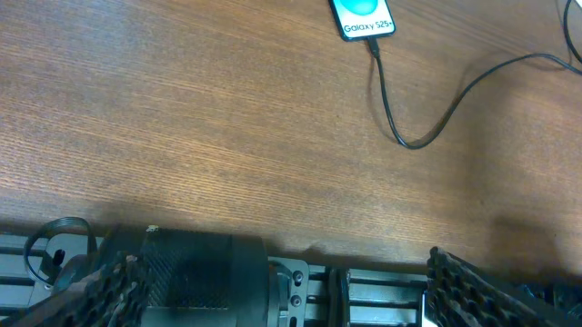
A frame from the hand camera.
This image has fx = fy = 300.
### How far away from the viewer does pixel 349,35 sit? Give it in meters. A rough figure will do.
~0.35 meters

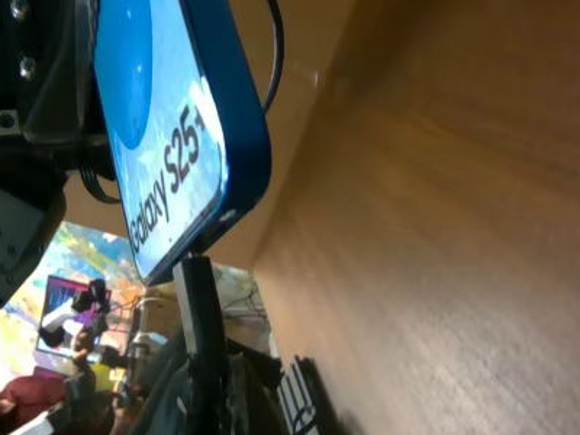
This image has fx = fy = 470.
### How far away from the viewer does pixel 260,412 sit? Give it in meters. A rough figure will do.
~0.07 meters

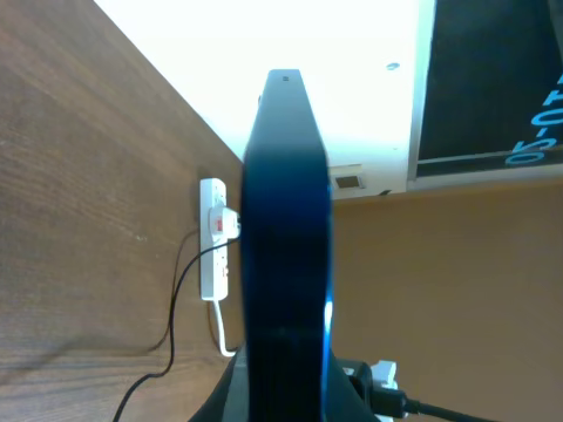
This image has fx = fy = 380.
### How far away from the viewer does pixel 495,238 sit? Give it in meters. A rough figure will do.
~0.91 meters

